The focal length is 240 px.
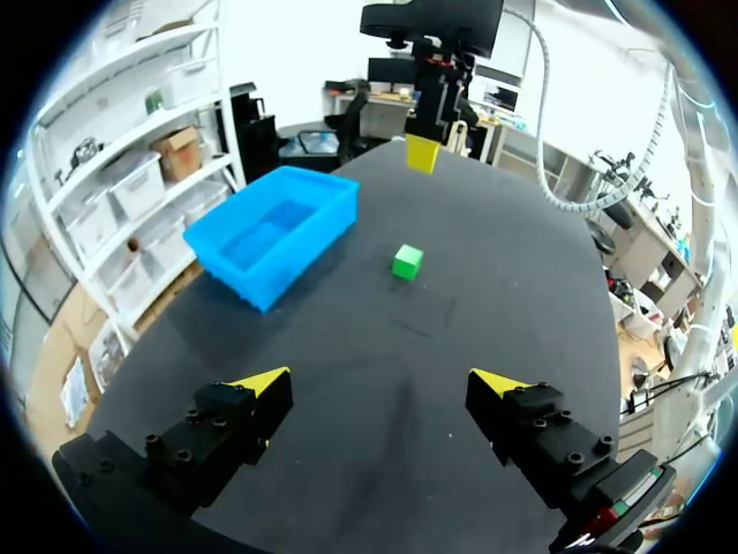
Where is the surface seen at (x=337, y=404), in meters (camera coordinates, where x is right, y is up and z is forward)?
(-0.040, -0.116, 0.210)

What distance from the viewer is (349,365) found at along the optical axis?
23.9 centimetres

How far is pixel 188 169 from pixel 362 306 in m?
1.29

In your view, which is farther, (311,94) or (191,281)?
(311,94)

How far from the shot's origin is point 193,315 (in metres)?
0.26

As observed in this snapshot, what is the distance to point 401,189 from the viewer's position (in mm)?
489

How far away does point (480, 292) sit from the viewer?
31.7 cm

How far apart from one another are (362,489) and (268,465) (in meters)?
0.09

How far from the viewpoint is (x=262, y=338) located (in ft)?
0.81

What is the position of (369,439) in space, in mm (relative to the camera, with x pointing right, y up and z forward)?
(-9, -143, 189)

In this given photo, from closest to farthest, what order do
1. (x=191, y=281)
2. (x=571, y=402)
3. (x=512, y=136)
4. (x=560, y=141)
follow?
(x=571, y=402), (x=191, y=281), (x=560, y=141), (x=512, y=136)

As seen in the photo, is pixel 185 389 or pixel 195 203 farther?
pixel 195 203

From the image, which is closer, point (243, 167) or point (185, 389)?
point (185, 389)

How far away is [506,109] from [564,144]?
753mm

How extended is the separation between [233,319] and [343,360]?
148mm

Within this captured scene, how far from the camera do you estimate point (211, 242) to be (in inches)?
12.01

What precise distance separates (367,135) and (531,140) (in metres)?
2.02

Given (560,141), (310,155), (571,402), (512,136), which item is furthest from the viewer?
(512,136)

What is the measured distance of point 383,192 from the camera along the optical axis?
0.48 meters

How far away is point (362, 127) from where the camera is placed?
2.65 metres

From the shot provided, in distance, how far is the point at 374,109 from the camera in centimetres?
244.0

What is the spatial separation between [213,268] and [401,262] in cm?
24.3

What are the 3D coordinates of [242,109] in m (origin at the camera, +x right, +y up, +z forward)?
(-0.926, 1.175, 1.140)
